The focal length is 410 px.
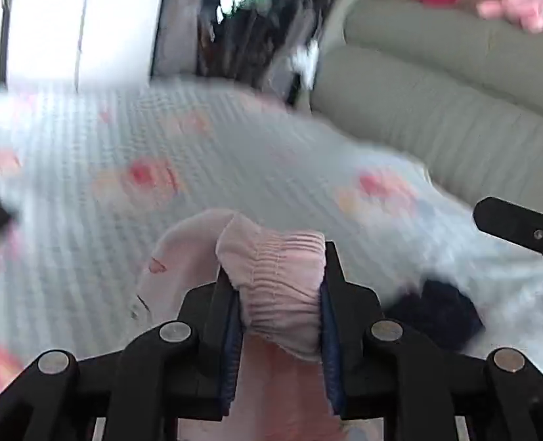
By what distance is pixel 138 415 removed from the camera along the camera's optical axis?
0.200 feet

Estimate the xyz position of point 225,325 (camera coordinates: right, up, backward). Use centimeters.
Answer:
(-1.0, -2.4, -9.0)

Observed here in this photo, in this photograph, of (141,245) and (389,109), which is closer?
(141,245)

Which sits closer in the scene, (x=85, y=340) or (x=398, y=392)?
(x=398, y=392)

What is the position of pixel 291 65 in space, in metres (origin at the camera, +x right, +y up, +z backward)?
(0.080, 0.609, -1.508)

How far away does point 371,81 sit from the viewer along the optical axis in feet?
4.115

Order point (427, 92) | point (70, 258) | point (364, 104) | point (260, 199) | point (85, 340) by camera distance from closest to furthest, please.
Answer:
point (85, 340) → point (70, 258) → point (260, 199) → point (427, 92) → point (364, 104)

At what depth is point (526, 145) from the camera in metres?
0.794

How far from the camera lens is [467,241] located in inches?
29.52

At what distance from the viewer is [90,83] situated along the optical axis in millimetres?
1848

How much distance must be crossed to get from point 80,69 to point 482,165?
6.067ft

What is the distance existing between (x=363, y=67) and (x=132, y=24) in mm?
1211

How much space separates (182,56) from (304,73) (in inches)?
32.98

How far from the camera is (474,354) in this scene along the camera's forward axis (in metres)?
0.494

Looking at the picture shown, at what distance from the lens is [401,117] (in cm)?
112.2

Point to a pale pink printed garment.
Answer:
[267, 423]

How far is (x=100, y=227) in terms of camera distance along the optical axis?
68.1 centimetres

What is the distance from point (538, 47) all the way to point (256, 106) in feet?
2.740
